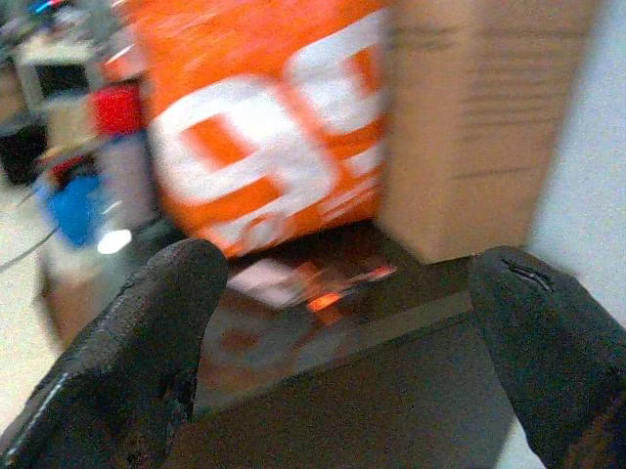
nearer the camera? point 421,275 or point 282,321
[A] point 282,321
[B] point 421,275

A

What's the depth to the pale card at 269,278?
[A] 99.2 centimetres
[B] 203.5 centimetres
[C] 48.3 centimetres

C

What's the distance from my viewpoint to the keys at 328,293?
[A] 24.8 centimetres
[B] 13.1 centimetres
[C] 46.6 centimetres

C

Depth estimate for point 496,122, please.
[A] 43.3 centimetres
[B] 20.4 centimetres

A

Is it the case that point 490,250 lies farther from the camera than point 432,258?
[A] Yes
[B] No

B

